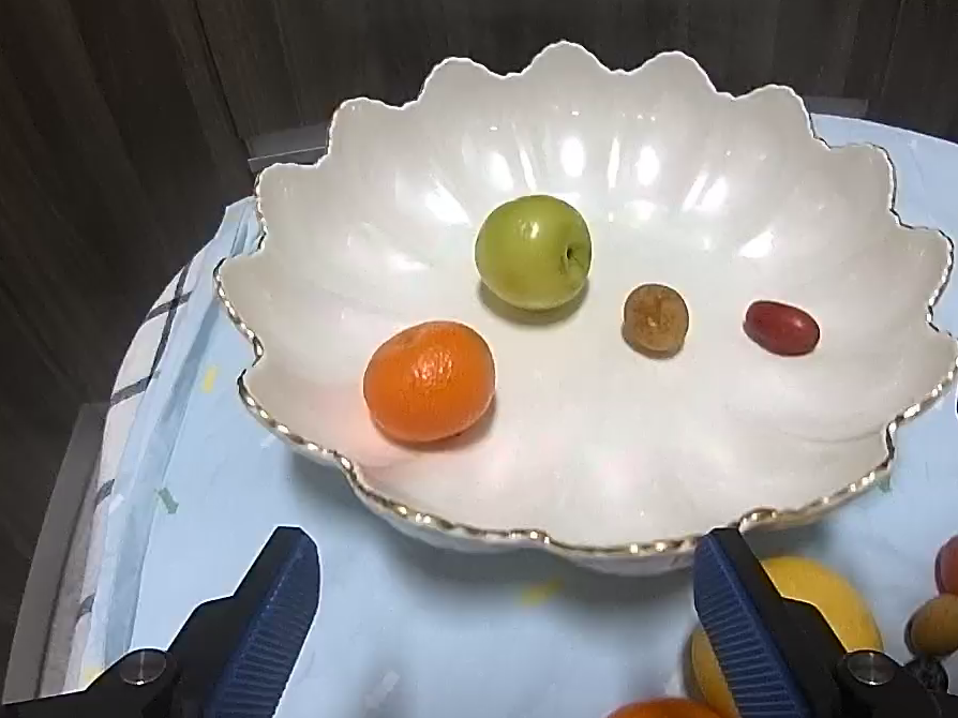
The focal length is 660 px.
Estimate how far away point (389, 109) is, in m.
0.310
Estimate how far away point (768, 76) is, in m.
0.504
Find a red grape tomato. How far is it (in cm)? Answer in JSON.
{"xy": [781, 325], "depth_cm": 25.5}
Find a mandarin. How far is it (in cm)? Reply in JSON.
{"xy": [428, 383], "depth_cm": 21.9}
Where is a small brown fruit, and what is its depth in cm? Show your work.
Position in the image: (655, 319)
Edge pixels: (655, 284), (655, 358)
Size in pixels = 358 - 284 = 74 px
Physical size ≈ 3.0 cm
Depth = focal length · physical size / size in pixels = 660 · 3.0 / 74 = 26.8 cm
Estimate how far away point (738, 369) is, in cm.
26.1
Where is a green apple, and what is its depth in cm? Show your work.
Position in the image: (534, 252)
Edge pixels: (522, 315), (542, 194)
Size in pixels = √((542 - 522)² + (315 - 194)²) = 123 px
Physical size ≈ 5.1 cm
Depth = focal length · physical size / size in pixels = 660 · 5.1 / 123 = 27.4 cm
